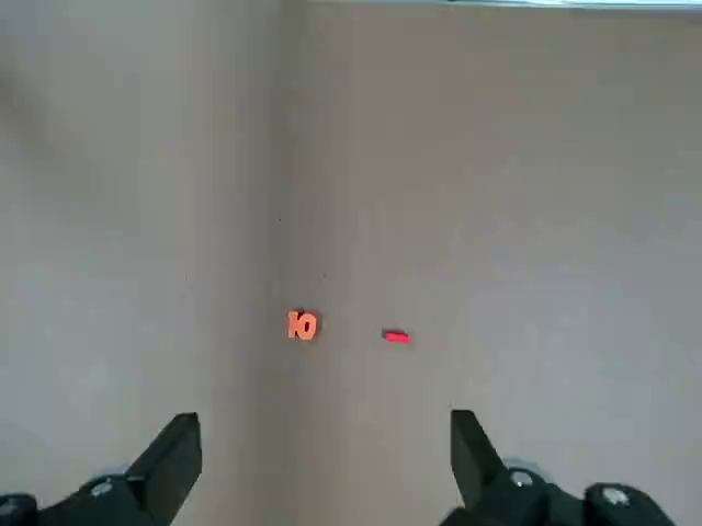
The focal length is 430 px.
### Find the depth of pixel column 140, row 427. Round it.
approximately 0.61 m

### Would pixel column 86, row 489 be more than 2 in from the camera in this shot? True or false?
true

